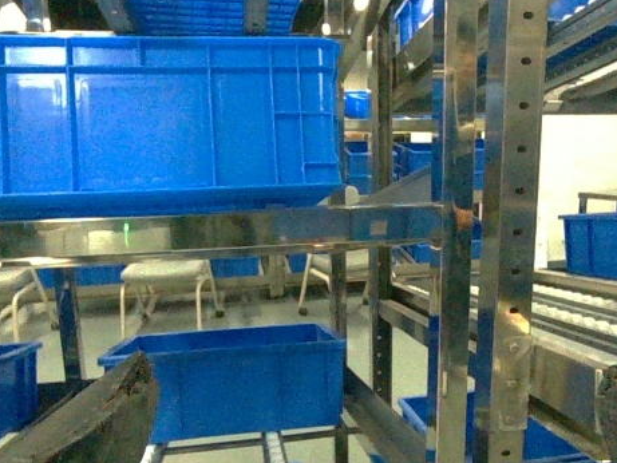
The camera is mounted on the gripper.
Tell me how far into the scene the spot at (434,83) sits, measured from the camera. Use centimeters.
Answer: 61.0 centimeters
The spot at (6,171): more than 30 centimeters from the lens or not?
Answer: Yes
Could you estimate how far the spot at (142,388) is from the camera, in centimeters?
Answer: 9.8 centimeters
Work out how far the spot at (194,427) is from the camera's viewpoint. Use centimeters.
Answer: 103.1 centimeters
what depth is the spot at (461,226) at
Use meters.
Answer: 0.606 meters
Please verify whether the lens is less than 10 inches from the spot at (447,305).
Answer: No
